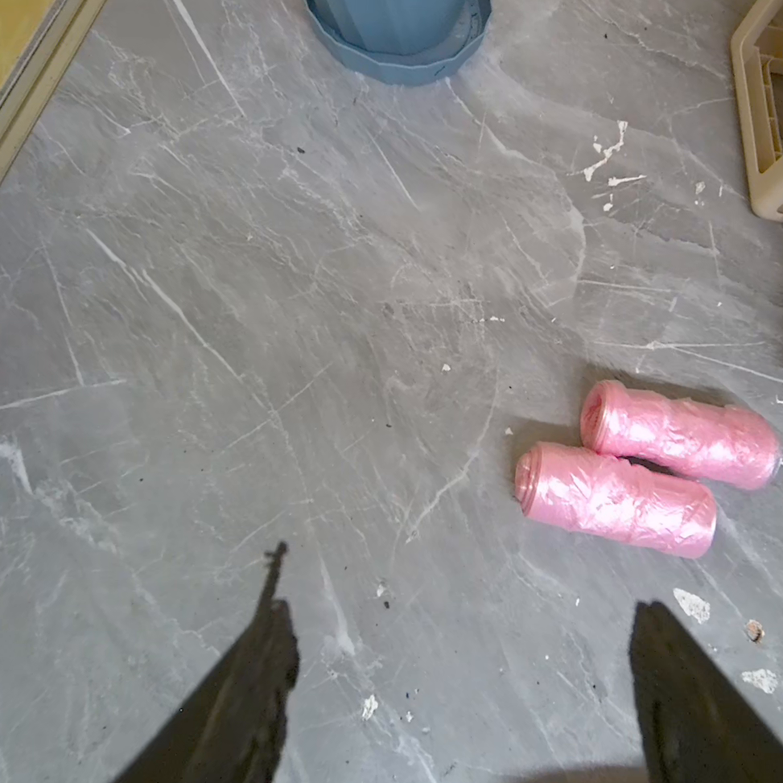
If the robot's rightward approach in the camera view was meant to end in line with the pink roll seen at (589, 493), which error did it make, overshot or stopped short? stopped short
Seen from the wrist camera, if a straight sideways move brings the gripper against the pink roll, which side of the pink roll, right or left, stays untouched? right
